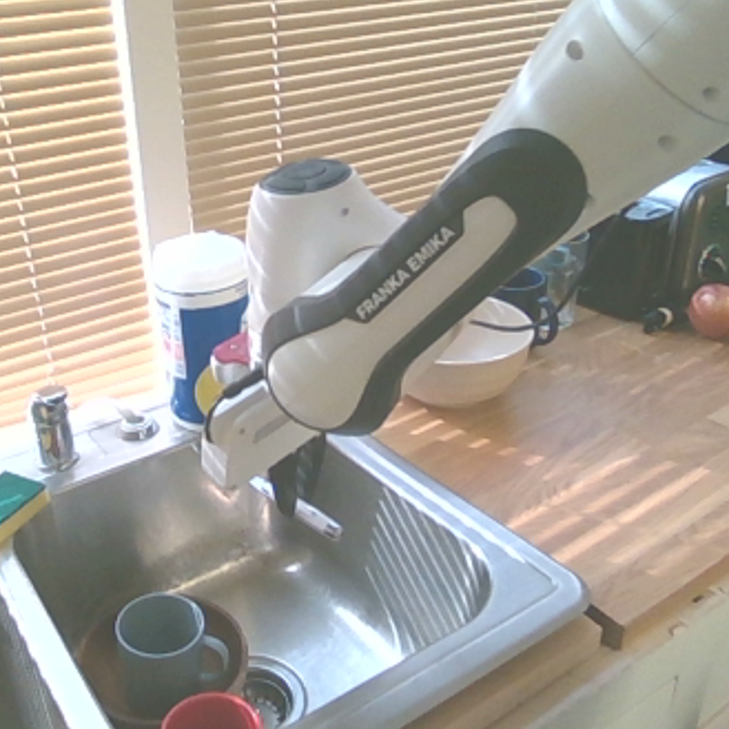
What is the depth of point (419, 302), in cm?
49.3
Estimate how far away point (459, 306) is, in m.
0.483
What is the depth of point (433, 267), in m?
0.480
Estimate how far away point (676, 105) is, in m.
0.412
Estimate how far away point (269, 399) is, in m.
0.701
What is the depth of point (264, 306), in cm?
67.4
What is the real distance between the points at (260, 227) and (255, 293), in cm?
6.2
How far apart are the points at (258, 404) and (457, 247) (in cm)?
27.4
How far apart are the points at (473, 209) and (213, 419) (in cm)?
30.3
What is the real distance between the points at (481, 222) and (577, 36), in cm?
10.2
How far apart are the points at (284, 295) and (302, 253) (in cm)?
4.0
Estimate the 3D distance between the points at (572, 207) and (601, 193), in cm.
1.7
